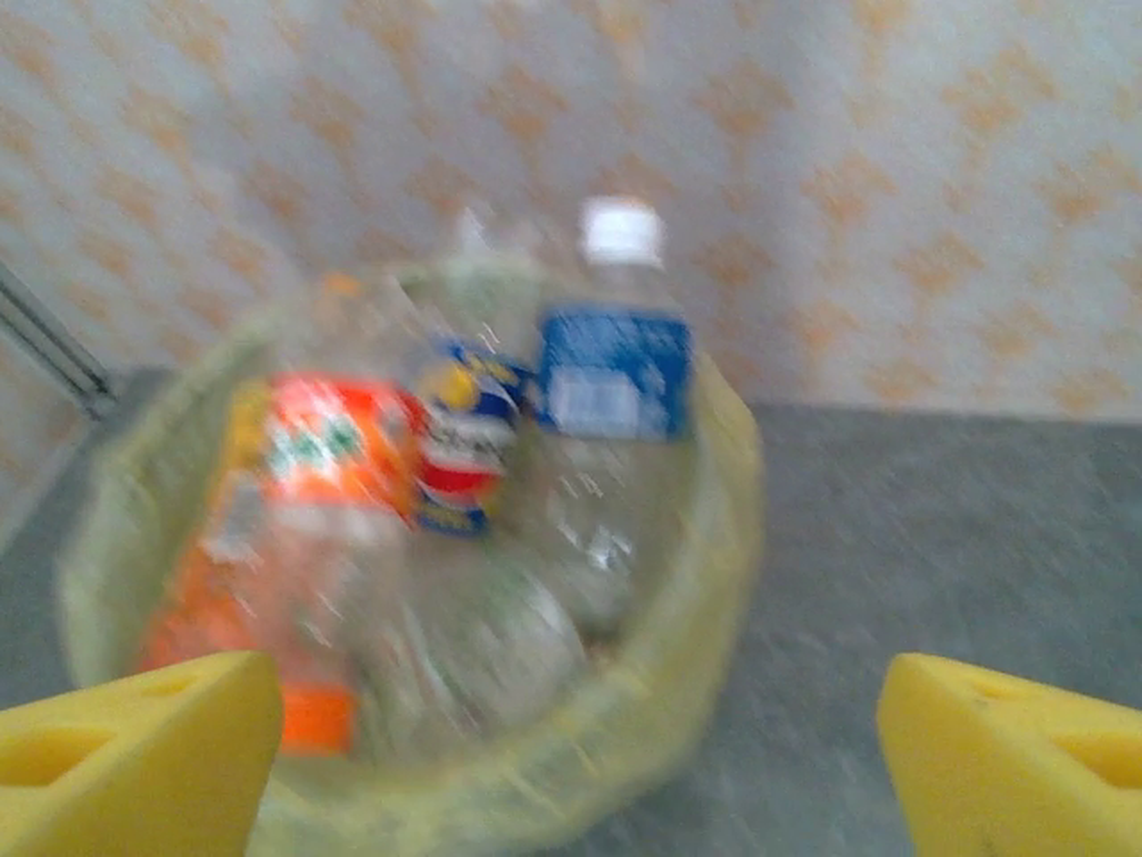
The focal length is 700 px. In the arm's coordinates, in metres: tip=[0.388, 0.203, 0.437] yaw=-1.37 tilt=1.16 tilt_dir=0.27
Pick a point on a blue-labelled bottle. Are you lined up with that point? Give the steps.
Blue-labelled bottle: at (612, 368)
Going straight down, the gripper lands: below the picture
Offset right in the picture: about -0.001 m
Offset up in the picture: about 0.147 m
Picture right, in the arm's axes = (cos(yaw), sin(yaw)) = (cos(-1.37), sin(-1.37)) = (0.199, -0.980)
Picture up, in the arm's axes = (-sin(yaw), cos(yaw)) = (0.980, 0.199)
Move = offset right * picture right + offset up * picture up = -0.001 * (0.199, -0.980) + 0.147 * (0.980, 0.199) = (0.144, 0.030) m
Target = tip + move = (0.388, 0.203) + (0.144, 0.030) = (0.532, 0.233) m
Length of the move = sqrt(0.144^2 + 0.030^2) = 0.147 m
Lined up (within 0.02 m)? 0.147 >= 0.02, so no
